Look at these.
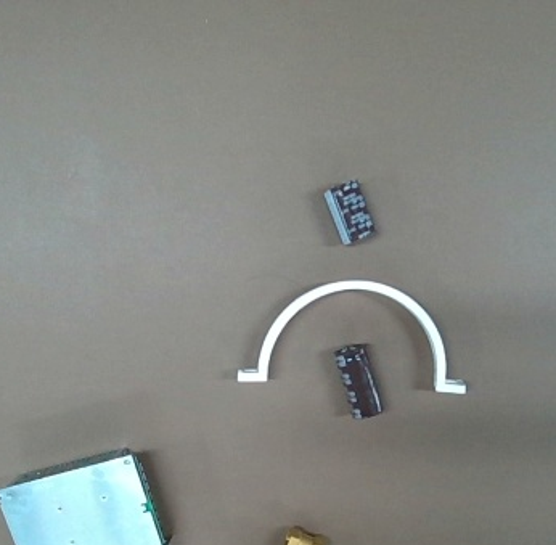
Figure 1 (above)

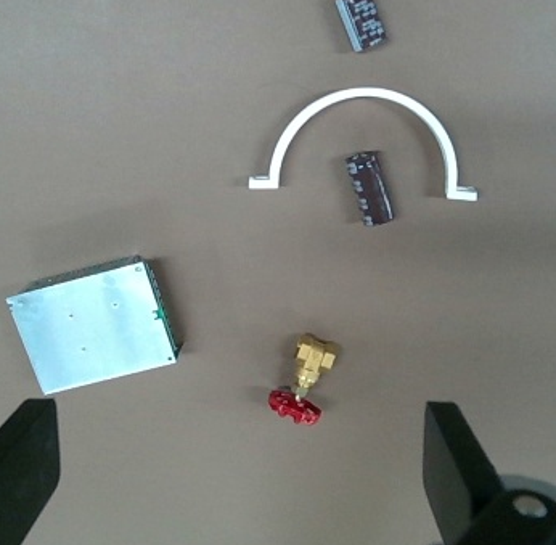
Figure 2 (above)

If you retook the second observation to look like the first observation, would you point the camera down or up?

Up.

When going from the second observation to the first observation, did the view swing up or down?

Up.

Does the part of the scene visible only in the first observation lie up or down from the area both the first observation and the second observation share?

Up.

